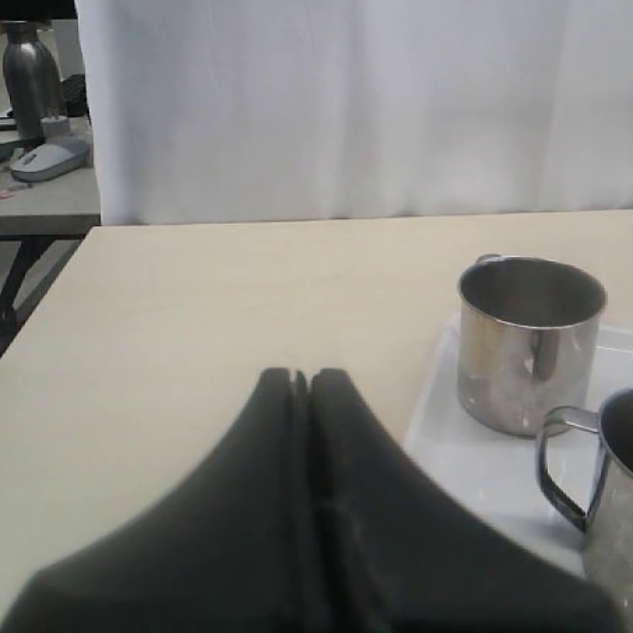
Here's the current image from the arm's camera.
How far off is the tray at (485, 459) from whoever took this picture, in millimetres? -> About 407 millimetres
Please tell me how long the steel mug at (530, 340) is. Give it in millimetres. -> About 111 millimetres
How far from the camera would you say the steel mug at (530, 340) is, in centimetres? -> About 39.0 centimetres
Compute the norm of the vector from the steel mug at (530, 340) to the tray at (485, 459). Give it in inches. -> About 3.0 inches
